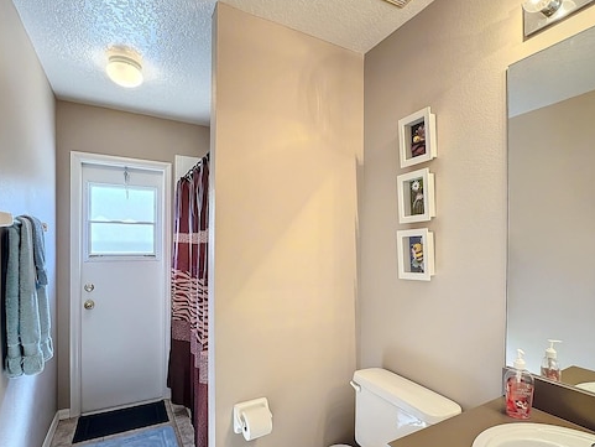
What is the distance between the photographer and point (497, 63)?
1245 millimetres

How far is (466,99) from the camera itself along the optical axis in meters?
1.34

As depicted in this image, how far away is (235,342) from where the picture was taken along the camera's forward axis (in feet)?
5.08

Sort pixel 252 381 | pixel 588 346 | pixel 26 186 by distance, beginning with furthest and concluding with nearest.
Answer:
pixel 26 186, pixel 252 381, pixel 588 346

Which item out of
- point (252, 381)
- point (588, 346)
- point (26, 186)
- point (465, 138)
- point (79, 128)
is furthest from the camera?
point (79, 128)

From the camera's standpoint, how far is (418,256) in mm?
1491

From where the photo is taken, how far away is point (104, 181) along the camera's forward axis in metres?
2.89

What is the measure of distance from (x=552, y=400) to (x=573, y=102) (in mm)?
959

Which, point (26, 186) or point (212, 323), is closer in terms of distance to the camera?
point (212, 323)

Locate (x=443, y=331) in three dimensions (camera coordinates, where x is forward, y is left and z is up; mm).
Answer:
(1364, -626, -461)

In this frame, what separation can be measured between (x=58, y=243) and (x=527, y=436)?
3.05 metres

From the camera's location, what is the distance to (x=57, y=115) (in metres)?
2.73

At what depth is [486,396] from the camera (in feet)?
3.85

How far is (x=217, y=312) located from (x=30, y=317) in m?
0.75

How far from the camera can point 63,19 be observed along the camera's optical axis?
1790mm

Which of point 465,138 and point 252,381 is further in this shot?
point 252,381

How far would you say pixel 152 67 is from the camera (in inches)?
86.8

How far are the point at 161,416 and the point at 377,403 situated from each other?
1.98 metres

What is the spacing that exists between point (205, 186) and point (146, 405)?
2006 mm

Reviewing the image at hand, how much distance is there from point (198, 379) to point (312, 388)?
2.35 ft

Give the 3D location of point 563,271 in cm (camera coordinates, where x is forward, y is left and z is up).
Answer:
(103, -87, -16)

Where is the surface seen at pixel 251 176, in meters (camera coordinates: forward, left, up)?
(1.63, 0.21, 0.21)

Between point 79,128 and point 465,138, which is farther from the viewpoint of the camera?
point 79,128
